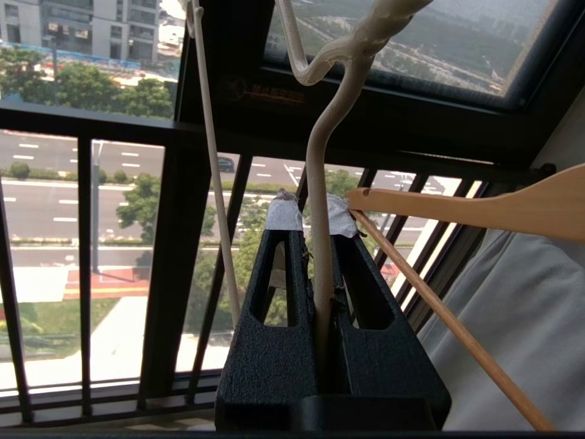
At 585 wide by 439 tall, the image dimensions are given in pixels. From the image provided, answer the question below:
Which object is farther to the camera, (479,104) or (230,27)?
(479,104)

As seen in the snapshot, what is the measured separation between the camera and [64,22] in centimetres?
52.4

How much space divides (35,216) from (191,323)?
42.5 centimetres

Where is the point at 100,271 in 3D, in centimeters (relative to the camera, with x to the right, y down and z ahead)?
(-40.5, 11.0, 80.8)

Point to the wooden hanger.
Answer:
[540,201]

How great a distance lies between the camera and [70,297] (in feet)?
2.69

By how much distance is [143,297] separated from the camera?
888mm

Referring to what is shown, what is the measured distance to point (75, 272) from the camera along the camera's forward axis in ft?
2.58

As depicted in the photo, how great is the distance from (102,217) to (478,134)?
0.77m

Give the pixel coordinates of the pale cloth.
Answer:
(540, 323)

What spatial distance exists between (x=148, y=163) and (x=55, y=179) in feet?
0.51

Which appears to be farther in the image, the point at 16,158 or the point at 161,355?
the point at 161,355

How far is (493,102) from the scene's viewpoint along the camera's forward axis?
829 millimetres

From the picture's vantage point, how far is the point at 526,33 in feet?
2.52

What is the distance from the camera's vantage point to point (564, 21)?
75.6 cm

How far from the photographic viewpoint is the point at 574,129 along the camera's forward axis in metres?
0.85

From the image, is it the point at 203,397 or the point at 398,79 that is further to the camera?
the point at 203,397

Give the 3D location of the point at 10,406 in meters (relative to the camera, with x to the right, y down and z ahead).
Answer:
(-0.690, 0.458, 0.918)

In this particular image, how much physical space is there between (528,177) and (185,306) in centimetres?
82.3
